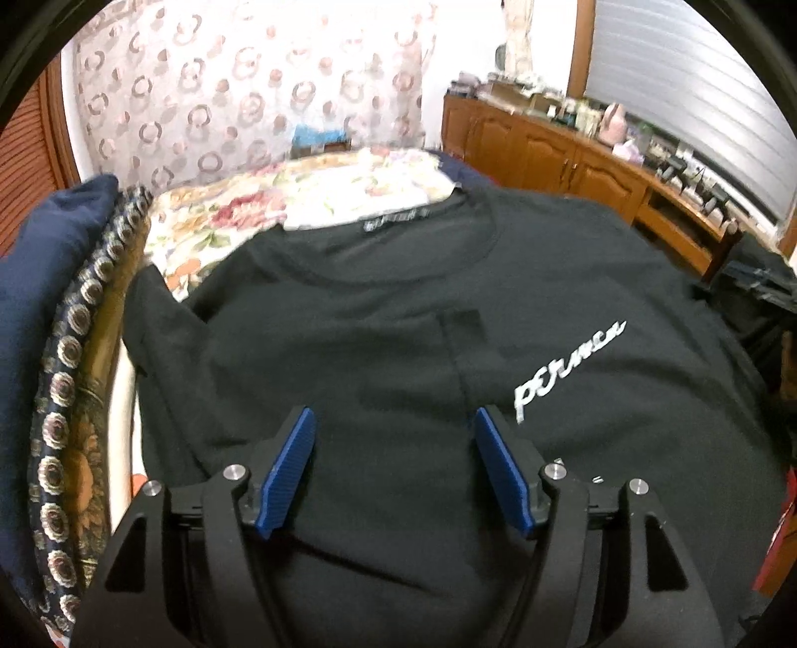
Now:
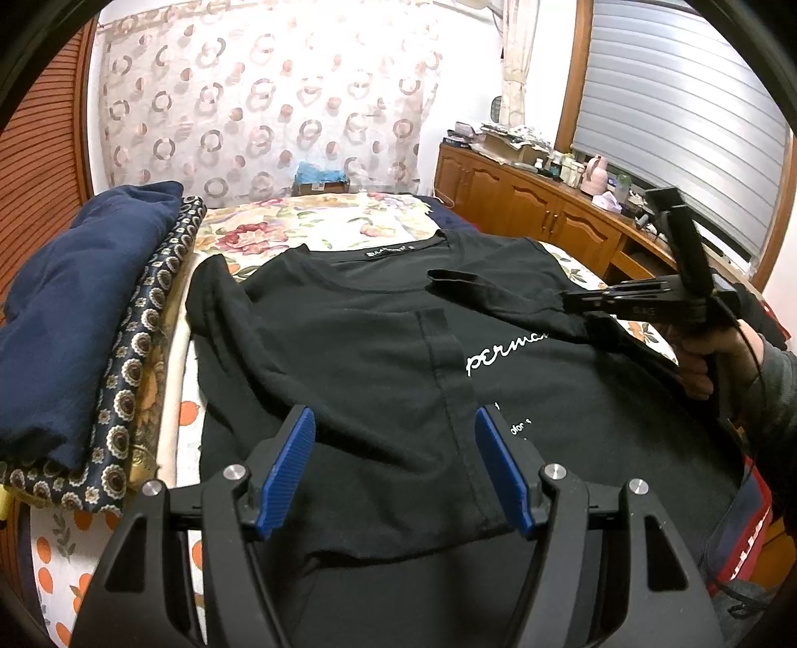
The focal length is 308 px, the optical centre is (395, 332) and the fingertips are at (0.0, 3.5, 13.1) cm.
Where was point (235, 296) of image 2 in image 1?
[167, 327]
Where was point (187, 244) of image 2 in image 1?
[117, 254]
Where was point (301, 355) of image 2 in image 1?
[277, 392]
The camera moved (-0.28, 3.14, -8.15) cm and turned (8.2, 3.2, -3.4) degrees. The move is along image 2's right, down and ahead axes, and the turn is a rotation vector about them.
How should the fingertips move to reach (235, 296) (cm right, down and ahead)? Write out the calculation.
In image 1: (167, 327)
Lens distortion: too large to triangulate
Depth ≈ 19.8 cm
Right of the camera ≈ -11.4 cm
Down from the camera ≈ -2.5 cm
Offset = (right, down, depth) - fingertips = (-11.4, -2.5, 19.8) - (0.0, 3.5, 13.1) = (-11.4, -6.0, 6.7) cm
Is that point where the fingertips would close? no
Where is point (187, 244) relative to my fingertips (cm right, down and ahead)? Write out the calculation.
In image 1: (117, 254)
Lens distortion: too large to triangulate
Depth ≈ 20.8 cm
Right of the camera ≈ -17.5 cm
Down from the camera ≈ -7.4 cm
Offset = (right, down, depth) - fingertips = (-17.5, -7.4, 20.8) - (0.0, 3.5, 13.1) = (-17.5, -10.9, 7.7) cm
Is that point where the fingertips would close? no
